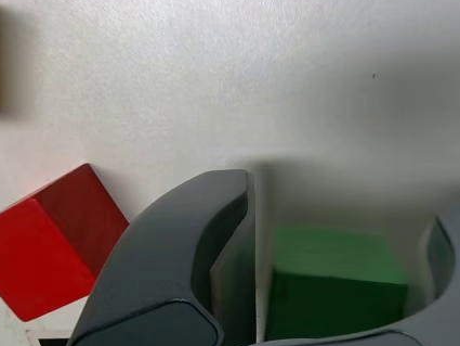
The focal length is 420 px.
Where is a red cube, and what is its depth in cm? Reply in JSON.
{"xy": [41, 252], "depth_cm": 15.3}
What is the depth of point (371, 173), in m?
0.164
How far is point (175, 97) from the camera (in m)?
0.161
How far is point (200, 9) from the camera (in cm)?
14.7
